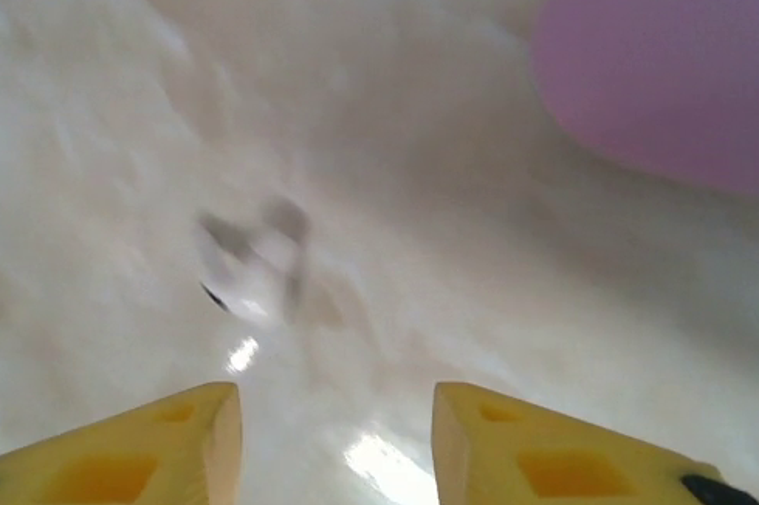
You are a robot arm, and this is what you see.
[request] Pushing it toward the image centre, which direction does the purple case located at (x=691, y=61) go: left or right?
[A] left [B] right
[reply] A
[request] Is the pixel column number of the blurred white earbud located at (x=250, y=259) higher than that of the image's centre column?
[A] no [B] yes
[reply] A
